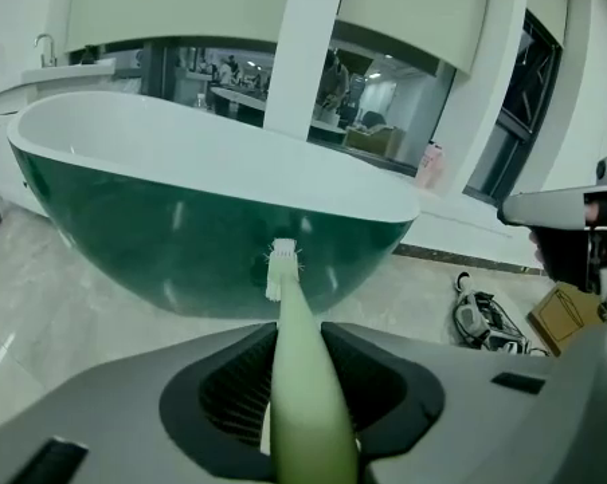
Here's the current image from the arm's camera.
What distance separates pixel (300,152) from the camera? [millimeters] 797 mm.
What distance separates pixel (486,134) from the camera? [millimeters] 722 mm.
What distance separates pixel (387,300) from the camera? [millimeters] 920 mm.
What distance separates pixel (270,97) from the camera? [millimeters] 704 mm.
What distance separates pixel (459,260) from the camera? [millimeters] 1265 mm.
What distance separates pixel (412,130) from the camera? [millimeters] 1132 mm.
